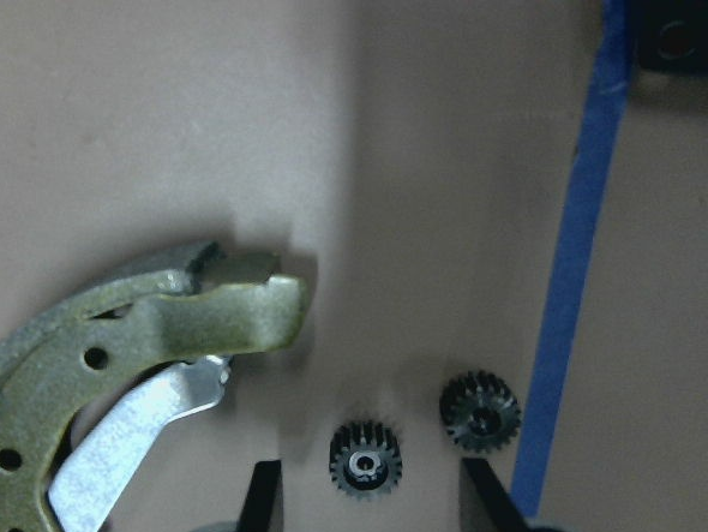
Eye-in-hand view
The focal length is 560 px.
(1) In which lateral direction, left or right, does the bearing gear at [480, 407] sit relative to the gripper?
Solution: right
